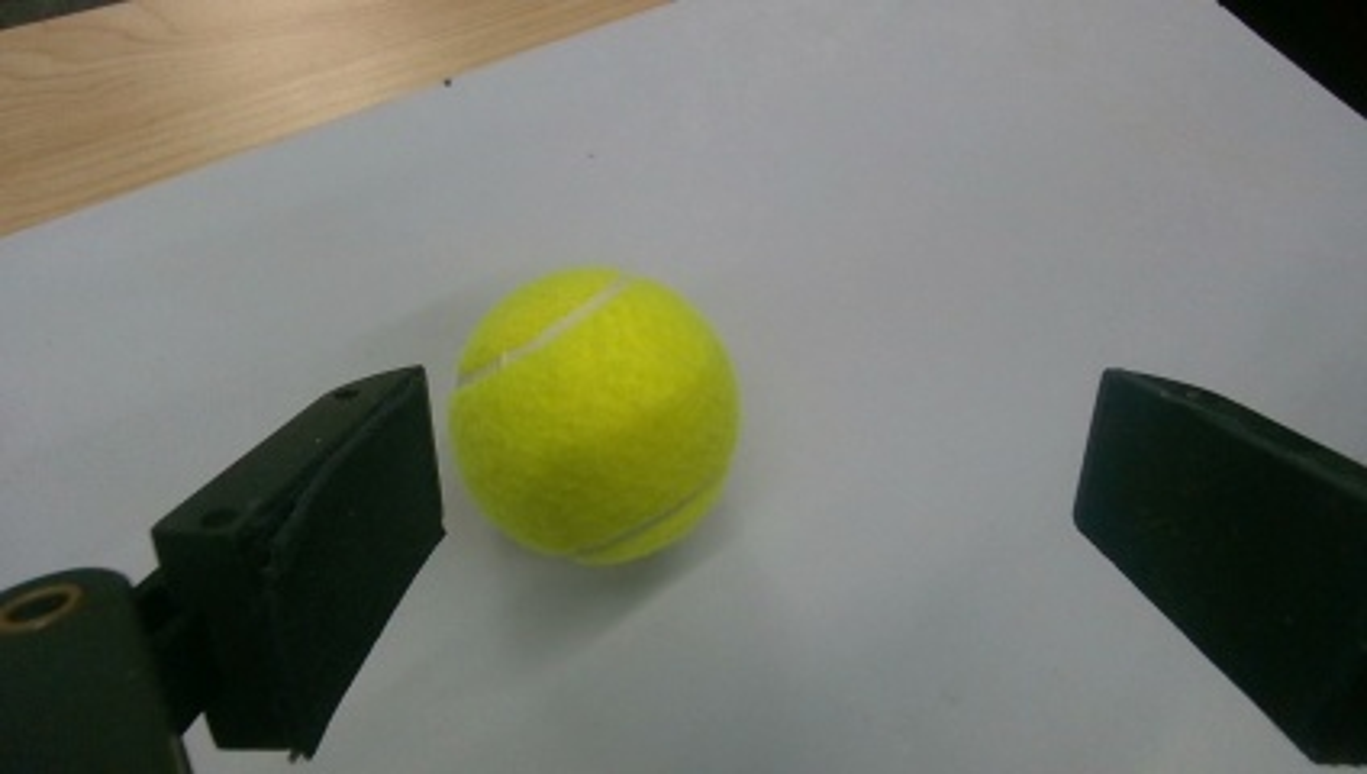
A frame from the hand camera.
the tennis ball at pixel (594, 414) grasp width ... 5.9 cm.
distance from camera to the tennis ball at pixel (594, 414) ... 13.2 cm.
